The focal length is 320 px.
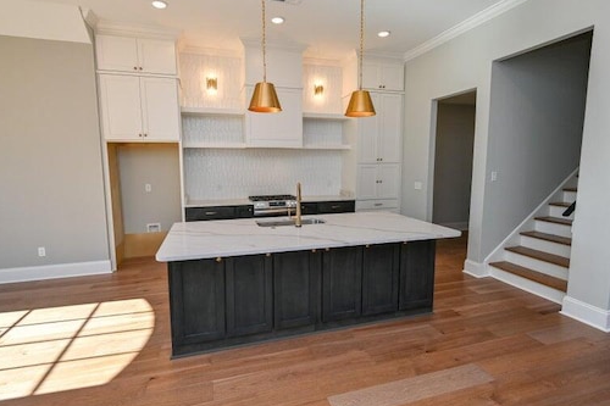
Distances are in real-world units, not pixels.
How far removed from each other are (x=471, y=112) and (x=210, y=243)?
19.4ft

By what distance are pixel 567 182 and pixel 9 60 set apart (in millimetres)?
6797

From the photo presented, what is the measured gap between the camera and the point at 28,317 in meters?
2.79

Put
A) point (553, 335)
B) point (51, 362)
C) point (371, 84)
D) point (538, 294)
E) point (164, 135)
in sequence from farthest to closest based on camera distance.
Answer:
point (371, 84), point (164, 135), point (538, 294), point (553, 335), point (51, 362)

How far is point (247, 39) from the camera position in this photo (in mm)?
4134

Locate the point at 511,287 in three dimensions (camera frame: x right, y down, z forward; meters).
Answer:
(2.27, 0.93, 3.58)

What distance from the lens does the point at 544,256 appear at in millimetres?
3657

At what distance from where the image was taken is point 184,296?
220 cm

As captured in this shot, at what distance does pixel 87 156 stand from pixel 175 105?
3.91ft

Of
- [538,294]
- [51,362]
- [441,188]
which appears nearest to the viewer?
[51,362]

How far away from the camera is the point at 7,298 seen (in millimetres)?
3175

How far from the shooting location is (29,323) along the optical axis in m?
2.69

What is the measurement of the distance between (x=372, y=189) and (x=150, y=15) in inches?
143

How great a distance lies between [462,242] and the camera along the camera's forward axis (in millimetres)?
5541

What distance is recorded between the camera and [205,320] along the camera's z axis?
2273 mm

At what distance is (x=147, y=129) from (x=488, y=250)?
14.5 feet

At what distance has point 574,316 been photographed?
288 cm

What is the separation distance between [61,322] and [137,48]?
310 cm

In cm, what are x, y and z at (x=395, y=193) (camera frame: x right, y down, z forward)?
(142, -16, 507)

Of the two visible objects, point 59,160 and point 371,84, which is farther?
point 371,84

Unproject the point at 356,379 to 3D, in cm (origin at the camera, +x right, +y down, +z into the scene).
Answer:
(33, 113, 204)

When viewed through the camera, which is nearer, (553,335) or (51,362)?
(51,362)

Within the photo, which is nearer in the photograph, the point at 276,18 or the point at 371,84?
the point at 276,18
